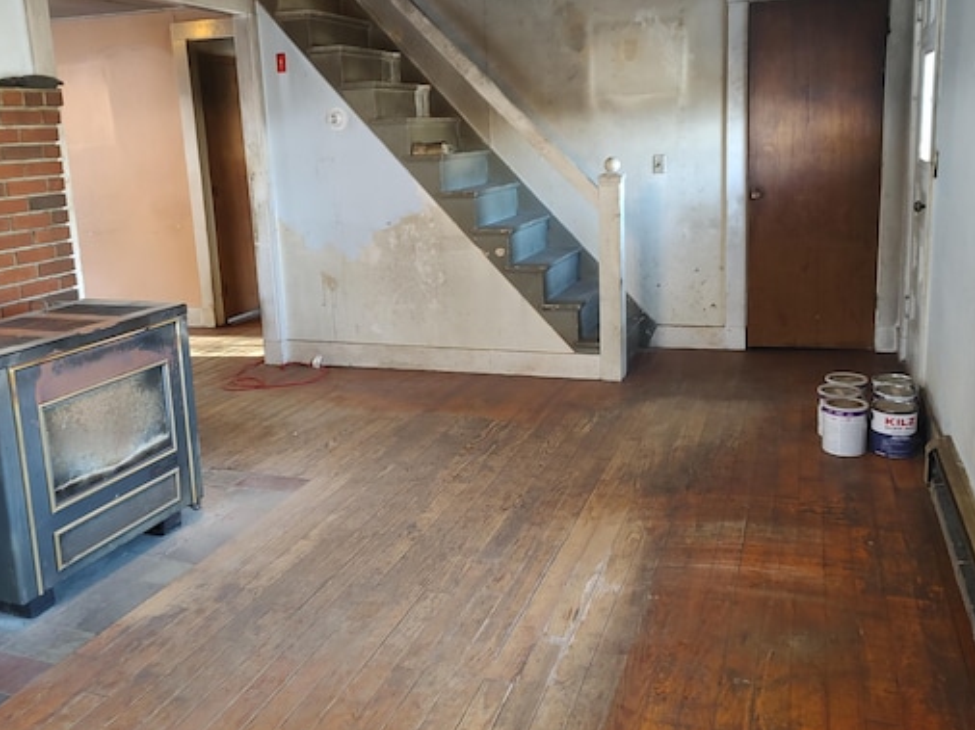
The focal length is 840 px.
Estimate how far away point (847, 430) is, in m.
3.562
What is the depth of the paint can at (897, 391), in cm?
363.7
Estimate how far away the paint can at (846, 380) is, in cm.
385.3
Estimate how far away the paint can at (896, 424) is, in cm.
351.8
